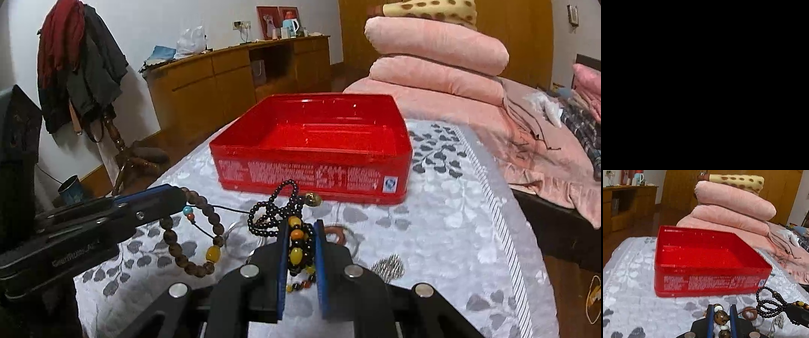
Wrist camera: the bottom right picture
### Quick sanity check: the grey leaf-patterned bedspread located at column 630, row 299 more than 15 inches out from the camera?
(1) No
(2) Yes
1

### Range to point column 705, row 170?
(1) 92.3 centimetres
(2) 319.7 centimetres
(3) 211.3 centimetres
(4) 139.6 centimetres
2

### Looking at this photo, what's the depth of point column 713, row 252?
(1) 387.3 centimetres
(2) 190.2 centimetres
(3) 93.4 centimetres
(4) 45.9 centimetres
4

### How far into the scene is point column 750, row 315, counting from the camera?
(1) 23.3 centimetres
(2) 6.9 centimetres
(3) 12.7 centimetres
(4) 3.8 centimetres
1

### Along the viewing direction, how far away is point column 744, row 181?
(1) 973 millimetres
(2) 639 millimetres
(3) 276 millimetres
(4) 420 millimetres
1

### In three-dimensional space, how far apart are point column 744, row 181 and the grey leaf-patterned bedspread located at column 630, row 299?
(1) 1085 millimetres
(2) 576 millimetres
1

